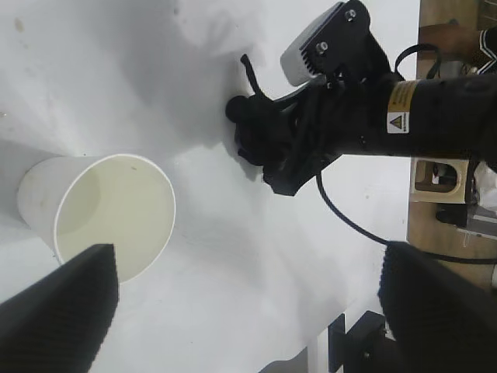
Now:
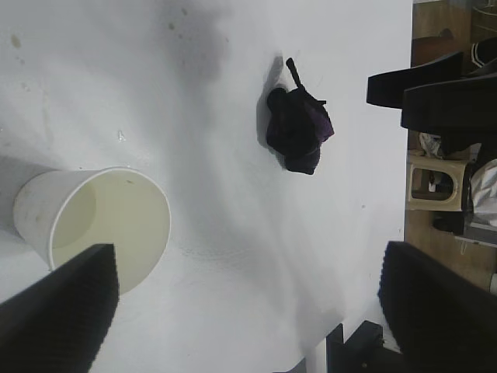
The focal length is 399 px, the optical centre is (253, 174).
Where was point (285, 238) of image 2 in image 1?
[288, 227]
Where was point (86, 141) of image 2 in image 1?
[90, 128]
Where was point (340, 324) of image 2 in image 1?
[342, 314]
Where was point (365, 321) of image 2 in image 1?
[367, 311]
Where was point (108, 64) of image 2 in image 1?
[112, 50]
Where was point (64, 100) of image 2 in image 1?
[67, 86]
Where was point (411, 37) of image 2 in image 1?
[418, 25]
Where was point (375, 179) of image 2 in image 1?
[379, 170]
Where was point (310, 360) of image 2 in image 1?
[311, 349]
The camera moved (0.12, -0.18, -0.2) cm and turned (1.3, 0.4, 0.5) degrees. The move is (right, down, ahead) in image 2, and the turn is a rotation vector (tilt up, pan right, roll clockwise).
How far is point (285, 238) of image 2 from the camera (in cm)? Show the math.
Same point in image 1: (288, 227)
Lens distortion: small
Corrected for the turn = (288, 227) rotated by (-1.3, -0.4, -0.5) degrees = (286, 236)
Disparity in y = 236 − 238 = -2 px, too small to triangulate
Depth by eye ≈ 46.6 cm
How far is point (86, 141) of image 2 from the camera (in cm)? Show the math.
Same point in image 1: (90, 128)
Lens distortion: small
Corrected for the turn = (90, 128) rotated by (-1.3, -0.4, -0.5) degrees = (87, 138)
Disparity in y = 138 − 141 = -3 px, too small to triangulate
Depth by eye ≈ 27.0 cm
